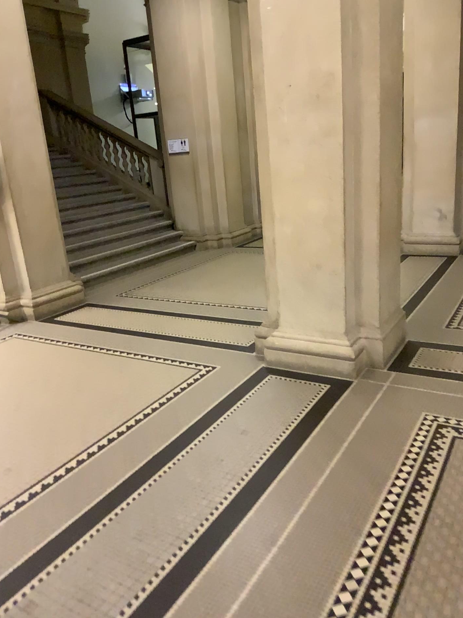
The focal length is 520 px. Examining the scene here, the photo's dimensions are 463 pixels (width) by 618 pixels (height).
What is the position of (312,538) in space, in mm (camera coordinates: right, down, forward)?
(338, 958, 2199)

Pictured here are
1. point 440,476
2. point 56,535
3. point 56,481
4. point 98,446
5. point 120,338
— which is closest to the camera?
point 56,535

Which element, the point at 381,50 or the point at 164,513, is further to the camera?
the point at 381,50

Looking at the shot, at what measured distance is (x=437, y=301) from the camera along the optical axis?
4875 millimetres

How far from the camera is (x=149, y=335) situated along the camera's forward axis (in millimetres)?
4810

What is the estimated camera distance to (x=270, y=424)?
3.13 m

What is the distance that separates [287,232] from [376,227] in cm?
62

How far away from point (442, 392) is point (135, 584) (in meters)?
2.21

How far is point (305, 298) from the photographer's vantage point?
3.74 m

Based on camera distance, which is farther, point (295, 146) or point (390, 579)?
point (295, 146)

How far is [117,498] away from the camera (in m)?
2.57

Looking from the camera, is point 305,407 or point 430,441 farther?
point 305,407

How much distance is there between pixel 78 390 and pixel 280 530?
6.84ft

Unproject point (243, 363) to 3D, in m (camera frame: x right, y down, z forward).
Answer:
(0.09, 0.42, 4.11)

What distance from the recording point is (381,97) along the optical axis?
332 cm

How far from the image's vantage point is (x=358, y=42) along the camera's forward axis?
3199mm

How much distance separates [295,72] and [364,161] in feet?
2.37

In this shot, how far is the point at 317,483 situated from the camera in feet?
8.36

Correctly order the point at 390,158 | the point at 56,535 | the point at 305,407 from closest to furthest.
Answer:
the point at 56,535 → the point at 305,407 → the point at 390,158

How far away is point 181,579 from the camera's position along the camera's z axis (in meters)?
2.04

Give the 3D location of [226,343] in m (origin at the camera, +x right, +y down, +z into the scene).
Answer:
(-0.05, 0.30, 4.54)

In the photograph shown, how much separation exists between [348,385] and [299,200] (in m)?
1.29

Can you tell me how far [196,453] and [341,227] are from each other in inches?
70.0
